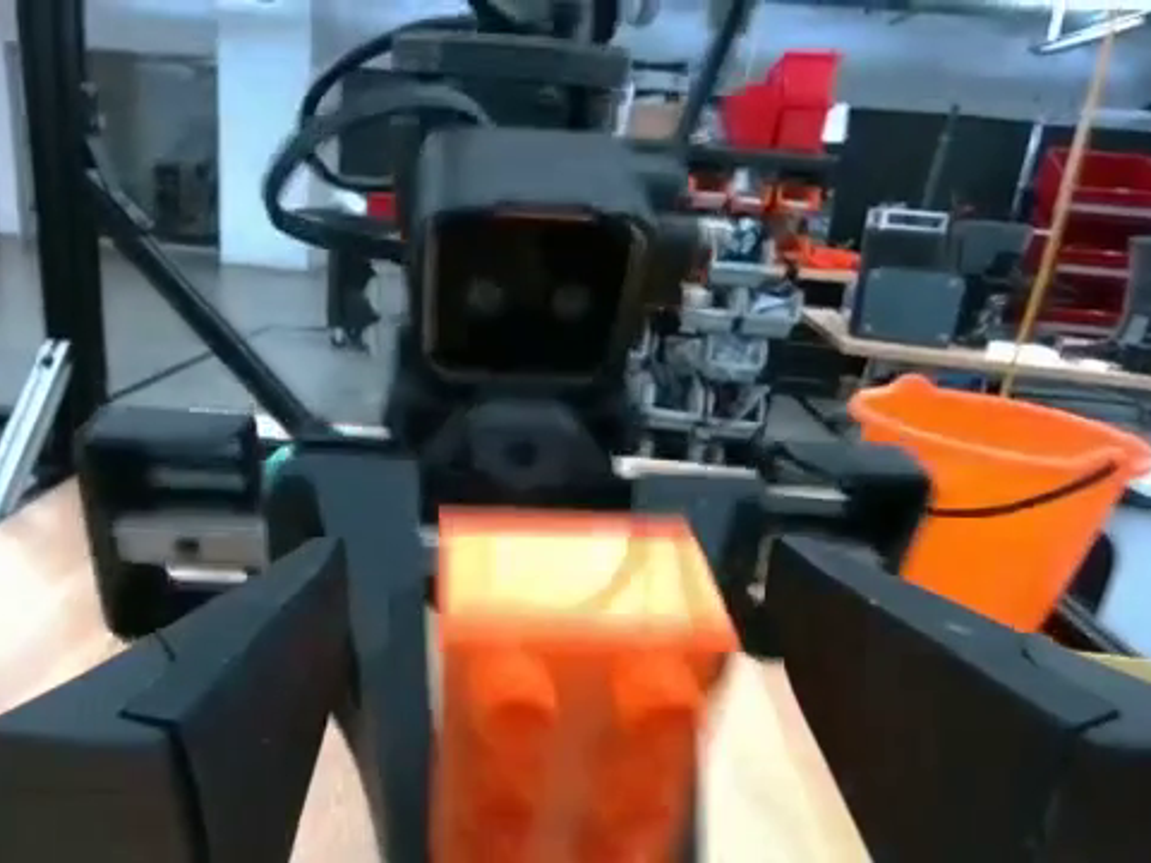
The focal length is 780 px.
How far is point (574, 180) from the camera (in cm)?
15.5
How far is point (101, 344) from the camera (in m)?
0.61
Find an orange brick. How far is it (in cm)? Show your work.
Pixel: (586, 626)
Endpoints: (445, 685), (708, 690)
Apparent span = √((708 - 445)² + (690 - 685)²) = 263 px
True span ≈ 3.2 cm
Distance from the camera = focal length · true span / apparent span = 780 · 3.2 / 263 = 9.5 cm
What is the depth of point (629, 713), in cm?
9.4
